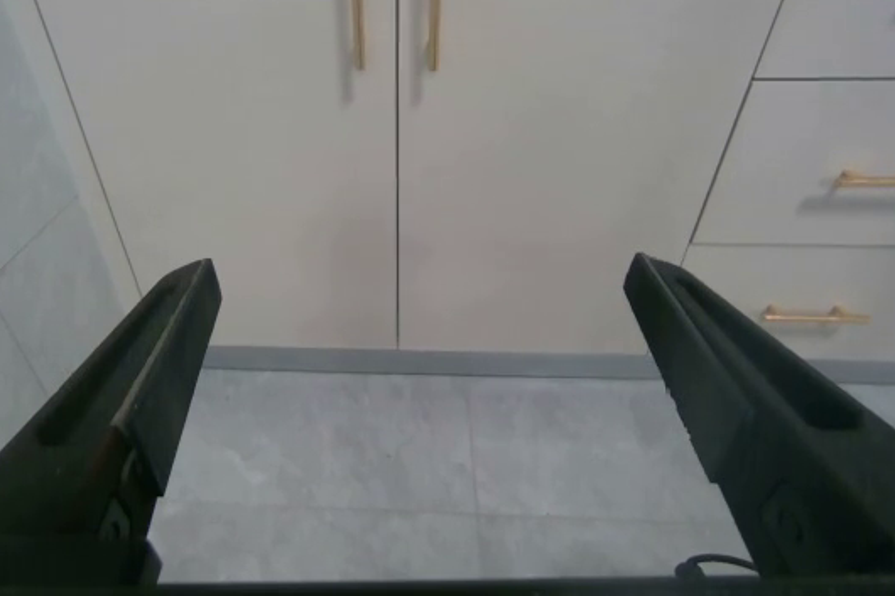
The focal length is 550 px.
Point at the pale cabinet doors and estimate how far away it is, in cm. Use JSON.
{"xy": [556, 157], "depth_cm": 71.4}
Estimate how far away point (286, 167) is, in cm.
74.5
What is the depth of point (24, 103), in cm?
66.7
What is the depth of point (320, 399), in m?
1.030
